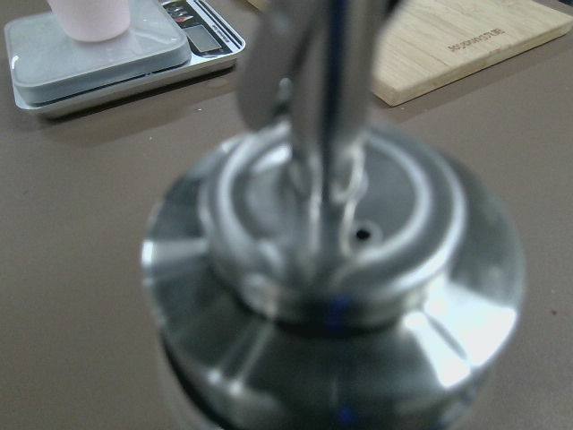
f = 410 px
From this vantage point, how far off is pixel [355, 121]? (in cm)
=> 11.5 centimetres
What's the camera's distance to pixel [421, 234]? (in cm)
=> 12.4 centimetres
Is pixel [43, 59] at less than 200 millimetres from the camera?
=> nope
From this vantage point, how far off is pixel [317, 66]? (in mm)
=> 103 millimetres
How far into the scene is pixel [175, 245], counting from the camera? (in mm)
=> 140 millimetres
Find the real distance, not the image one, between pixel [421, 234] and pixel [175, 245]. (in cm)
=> 7.9 centimetres
